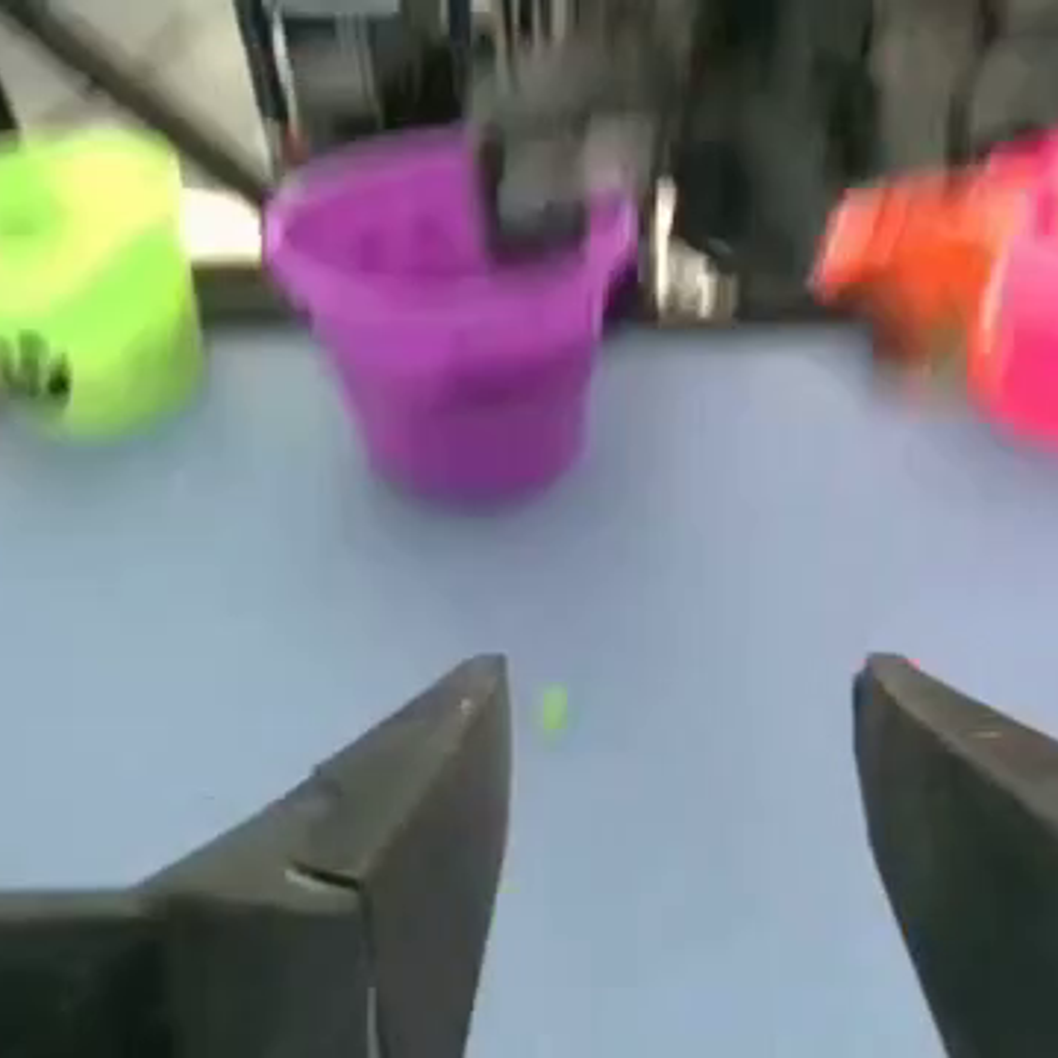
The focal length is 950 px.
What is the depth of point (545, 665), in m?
0.404
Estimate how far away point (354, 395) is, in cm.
43.4
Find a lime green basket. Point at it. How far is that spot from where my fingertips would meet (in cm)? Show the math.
Where the fingertips would meet: at (688, 695), depth ≈ 10.9 cm
Lime green basket: at (66, 304), depth ≈ 46.6 cm
Ahead = object depth - fingertip depth = 46.6 - 10.9 = 35.7 cm
Right of the fingertips ≈ -27.2 cm
Down from the fingertips ≈ -13.1 cm
Distance = √(ahead² + right² + down²) = √(35.7² + (-27.2)² + (-13.1)²) = 46.8 cm
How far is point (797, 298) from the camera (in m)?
0.594
